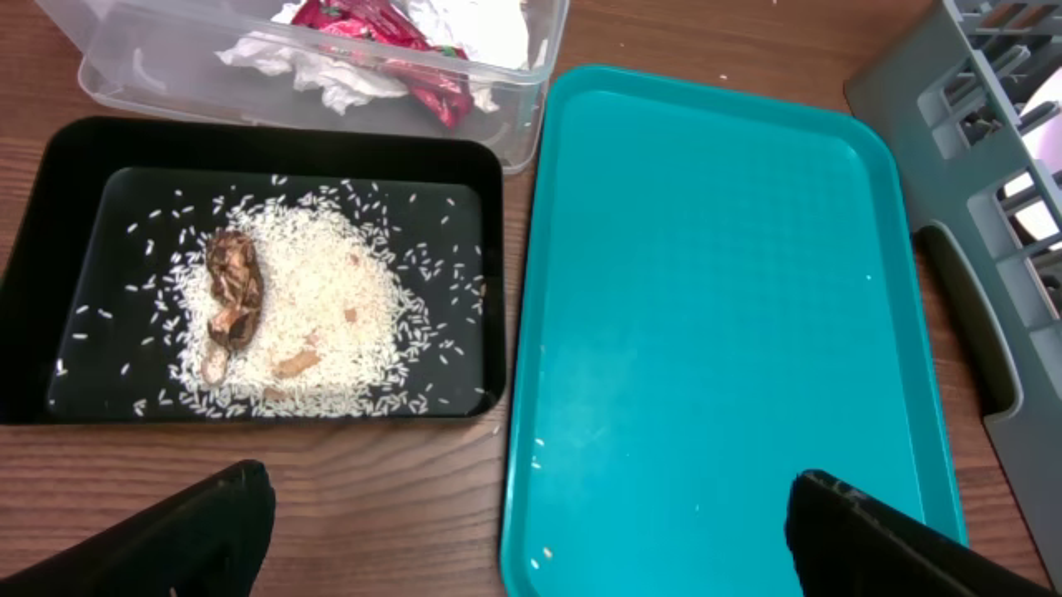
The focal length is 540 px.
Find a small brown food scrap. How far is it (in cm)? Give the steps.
Location: (234, 271)
Edges: (233, 230), (236, 348)
Size in the image = sqrt((236 - 233)**2 + (348 - 230)**2) = 118 px
Physical size ~ 7.3 cm
Depth = focal length * physical size / size in the image = 540 * 7.3 / 118 = 33.4 cm
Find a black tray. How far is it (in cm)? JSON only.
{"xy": [116, 165], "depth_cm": 35.0}
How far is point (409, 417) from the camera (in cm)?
32.6
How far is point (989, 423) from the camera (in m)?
0.395
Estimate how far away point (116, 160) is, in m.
0.348
